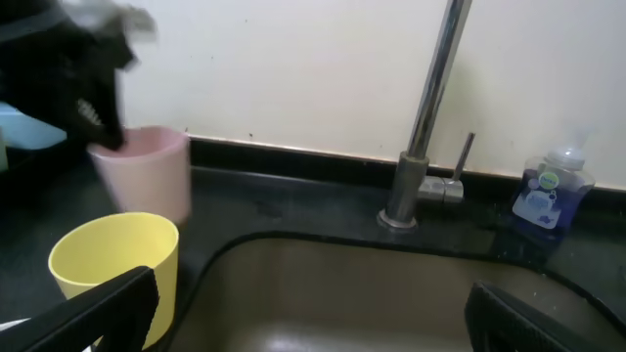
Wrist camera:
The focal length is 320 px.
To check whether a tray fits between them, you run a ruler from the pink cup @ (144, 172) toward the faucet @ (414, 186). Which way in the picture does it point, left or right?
Right.
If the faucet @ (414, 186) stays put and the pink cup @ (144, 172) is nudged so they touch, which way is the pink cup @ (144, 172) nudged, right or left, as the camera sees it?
Right.
